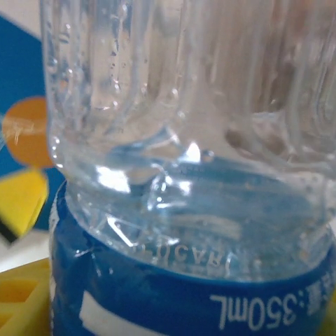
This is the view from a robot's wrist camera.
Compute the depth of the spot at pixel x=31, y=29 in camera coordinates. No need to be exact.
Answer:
~0.58 m
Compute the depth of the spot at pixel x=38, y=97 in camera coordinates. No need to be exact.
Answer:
~0.61 m
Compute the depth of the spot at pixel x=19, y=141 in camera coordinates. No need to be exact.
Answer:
~0.60 m
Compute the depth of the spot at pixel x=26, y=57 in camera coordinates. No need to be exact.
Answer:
~0.58 m
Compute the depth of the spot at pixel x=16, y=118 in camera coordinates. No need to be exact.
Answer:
~0.59 m
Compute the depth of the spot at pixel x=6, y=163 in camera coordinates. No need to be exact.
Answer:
~0.59 m
